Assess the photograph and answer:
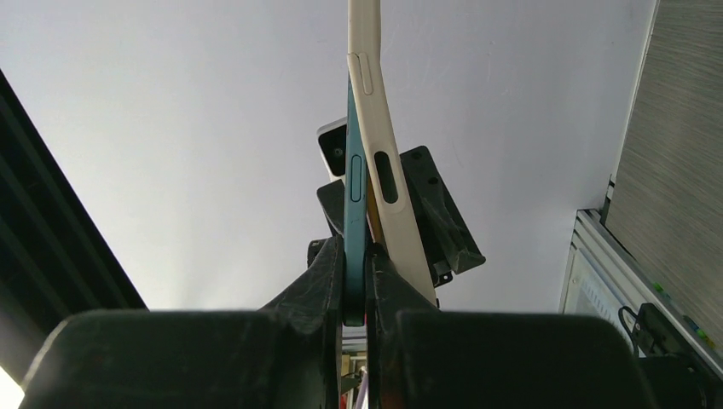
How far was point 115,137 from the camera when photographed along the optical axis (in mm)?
624

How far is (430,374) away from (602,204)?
2.482ft

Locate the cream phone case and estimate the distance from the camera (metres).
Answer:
[381,162], 0.128 metres

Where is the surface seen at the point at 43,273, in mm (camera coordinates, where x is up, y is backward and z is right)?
(-345, -1872, -1646)

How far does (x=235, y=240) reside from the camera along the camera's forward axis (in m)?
0.73

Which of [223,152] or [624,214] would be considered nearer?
[624,214]

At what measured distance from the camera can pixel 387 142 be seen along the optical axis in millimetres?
127

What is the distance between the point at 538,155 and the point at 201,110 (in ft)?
1.84

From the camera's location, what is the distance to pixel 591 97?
0.56 metres

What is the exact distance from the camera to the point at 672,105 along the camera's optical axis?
16.54 inches

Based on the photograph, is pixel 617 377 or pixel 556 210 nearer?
pixel 617 377

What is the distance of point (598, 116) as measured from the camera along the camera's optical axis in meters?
0.58

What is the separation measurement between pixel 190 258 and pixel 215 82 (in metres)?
0.38

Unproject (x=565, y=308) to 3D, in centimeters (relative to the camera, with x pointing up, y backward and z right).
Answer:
(-21.3, -76.3, 42.1)

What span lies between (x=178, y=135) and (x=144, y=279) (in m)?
0.36

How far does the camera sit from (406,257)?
124 mm

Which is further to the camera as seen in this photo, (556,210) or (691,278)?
(556,210)

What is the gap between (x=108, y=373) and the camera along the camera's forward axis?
1.21 inches
